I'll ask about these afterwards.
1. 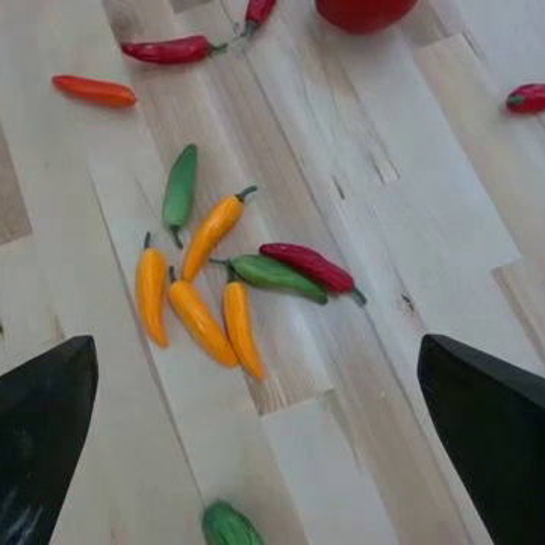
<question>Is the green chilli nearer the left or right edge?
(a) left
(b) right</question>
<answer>a</answer>
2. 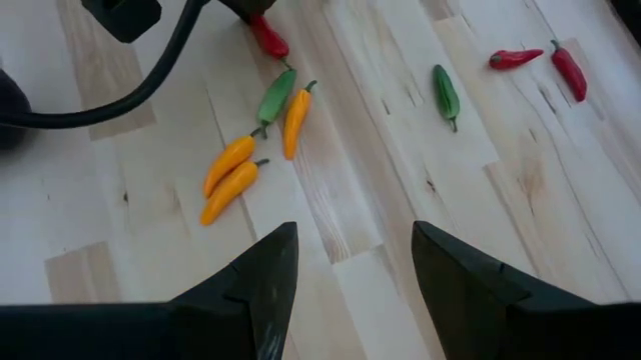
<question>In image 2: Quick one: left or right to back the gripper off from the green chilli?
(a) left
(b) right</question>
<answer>a</answer>
